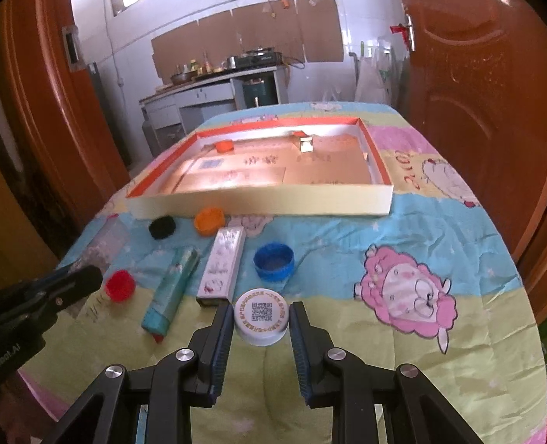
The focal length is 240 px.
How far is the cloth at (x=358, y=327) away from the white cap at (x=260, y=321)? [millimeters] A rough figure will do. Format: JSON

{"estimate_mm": 66}

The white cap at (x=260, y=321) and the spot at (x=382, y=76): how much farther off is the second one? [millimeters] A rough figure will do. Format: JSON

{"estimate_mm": 1033}

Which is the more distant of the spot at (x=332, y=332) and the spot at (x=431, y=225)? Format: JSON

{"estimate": "spot at (x=431, y=225)"}

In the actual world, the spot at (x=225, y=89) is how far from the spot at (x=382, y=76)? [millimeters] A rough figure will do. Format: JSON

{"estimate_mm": 1092}

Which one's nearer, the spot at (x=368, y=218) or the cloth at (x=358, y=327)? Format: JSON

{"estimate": "cloth at (x=358, y=327)"}

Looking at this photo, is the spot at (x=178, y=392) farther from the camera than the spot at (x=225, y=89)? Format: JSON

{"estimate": false}

